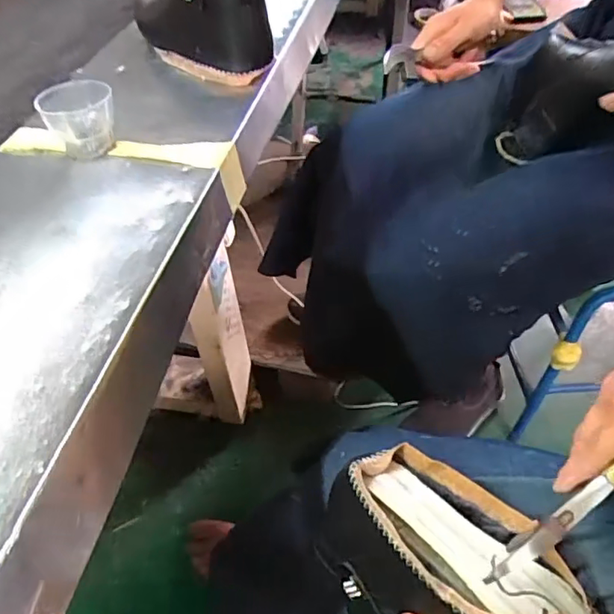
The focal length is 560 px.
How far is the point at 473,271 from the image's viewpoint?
2.111 feet

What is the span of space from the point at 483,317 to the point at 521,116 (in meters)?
0.24

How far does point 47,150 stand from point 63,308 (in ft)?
0.69

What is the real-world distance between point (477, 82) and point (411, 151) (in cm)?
12.2

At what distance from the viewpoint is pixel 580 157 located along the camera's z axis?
629mm

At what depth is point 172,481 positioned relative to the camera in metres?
1.00

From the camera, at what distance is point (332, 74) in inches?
74.30

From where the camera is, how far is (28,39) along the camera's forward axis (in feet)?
2.73

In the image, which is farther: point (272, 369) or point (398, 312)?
point (272, 369)

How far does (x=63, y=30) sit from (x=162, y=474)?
0.73m

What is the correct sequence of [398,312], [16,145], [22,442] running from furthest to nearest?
[398,312] > [16,145] > [22,442]

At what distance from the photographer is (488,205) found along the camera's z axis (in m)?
0.64

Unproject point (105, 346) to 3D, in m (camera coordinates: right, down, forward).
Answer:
(-0.130, 0.025, 0.364)

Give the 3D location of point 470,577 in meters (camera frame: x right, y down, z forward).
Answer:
(0.104, 0.173, 0.359)

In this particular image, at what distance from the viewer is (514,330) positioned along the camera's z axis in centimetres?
70.9

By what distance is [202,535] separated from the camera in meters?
0.85

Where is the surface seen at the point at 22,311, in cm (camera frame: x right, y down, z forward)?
(-19.6, 0.3, 39.0)

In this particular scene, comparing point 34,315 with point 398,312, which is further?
point 398,312

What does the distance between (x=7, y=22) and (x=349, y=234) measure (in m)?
0.66

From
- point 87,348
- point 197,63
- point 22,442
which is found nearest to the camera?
point 22,442

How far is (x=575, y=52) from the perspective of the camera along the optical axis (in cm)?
60.8

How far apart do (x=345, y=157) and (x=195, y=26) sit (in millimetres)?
236

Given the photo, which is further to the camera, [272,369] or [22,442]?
[272,369]
